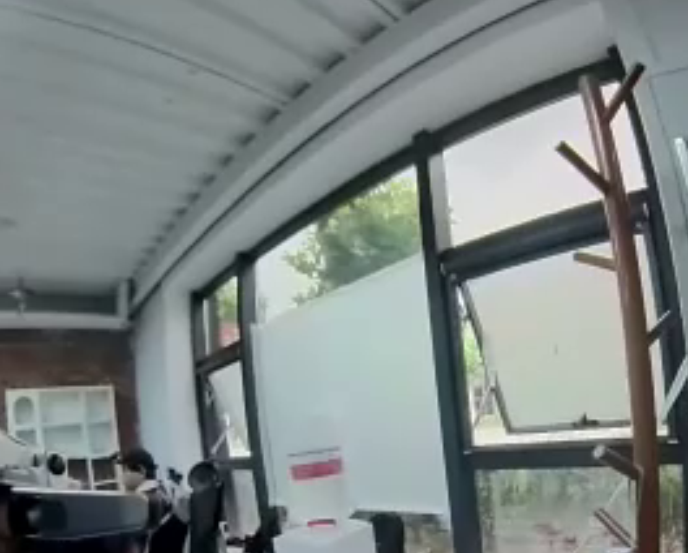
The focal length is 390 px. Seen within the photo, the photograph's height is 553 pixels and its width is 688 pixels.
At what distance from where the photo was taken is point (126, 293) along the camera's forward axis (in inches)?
173.06

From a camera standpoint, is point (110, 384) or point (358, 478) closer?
point (358, 478)

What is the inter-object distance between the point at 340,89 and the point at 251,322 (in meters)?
1.774

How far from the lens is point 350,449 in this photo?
208.3 centimetres

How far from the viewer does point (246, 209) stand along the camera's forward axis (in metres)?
2.762

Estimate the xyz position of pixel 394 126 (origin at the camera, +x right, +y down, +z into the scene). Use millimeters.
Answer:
(227, -760, 2081)

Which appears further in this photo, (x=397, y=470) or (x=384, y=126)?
(x=384, y=126)

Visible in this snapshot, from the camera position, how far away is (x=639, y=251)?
1265 millimetres

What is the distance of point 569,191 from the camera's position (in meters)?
1.548

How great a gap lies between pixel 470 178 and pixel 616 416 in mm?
1316

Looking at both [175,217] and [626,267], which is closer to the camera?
[626,267]

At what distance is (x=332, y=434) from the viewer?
151.8cm

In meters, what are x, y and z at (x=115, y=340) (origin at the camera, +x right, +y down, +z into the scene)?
(-2.541, 0.548, 4.369)

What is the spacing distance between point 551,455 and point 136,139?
283.5cm

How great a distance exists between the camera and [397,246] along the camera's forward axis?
2187 mm

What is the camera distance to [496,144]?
1.896 m

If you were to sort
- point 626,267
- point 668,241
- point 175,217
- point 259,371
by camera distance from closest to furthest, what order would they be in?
1. point 626,267
2. point 668,241
3. point 259,371
4. point 175,217

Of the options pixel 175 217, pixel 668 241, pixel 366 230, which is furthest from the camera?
pixel 175 217

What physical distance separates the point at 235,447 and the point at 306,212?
2006 mm

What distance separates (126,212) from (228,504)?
2.634 meters

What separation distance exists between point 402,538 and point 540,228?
1606 mm

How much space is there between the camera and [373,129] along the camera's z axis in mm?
2098

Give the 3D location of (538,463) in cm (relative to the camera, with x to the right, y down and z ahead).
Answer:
(74.8, 70.1, 129.1)
